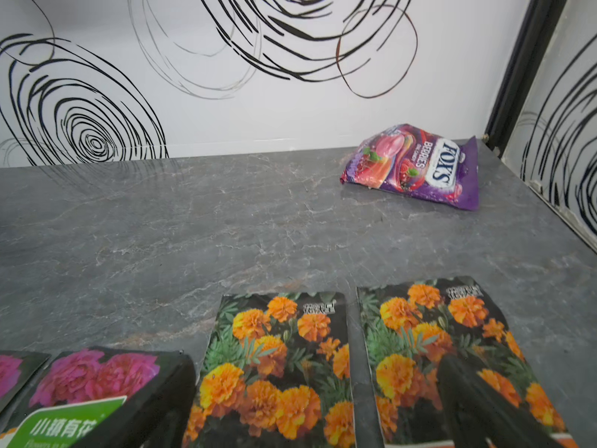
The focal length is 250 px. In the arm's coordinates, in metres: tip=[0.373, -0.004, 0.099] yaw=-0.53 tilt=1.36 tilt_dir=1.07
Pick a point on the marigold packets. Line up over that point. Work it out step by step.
Marigold packets: pixel (276, 368)
Where the gripper would land: (333, 437)
Offset right in the image ≈ -0.040 m
Offset up in the image ≈ 0.038 m
Image right, in the arm's axes = (cos(yaw), sin(yaw)) = (cos(-0.53), sin(-0.53)) = (0.863, -0.506)
Image up, in the arm's axes = (-sin(yaw), cos(yaw)) = (0.506, 0.863)
Move = offset right × image right + offset up × image up = -0.040 × (0.863, -0.506) + 0.038 × (0.506, 0.863) = (-0.015, 0.053) m
Goal = tip + move = (0.373, -0.004) + (-0.015, 0.053) = (0.358, 0.049) m
Length of the move = √((-0.015)² + 0.053²) = 0.055 m
Lined up to begin with (within 0.02 m)? 0.055 ≥ 0.02, so no
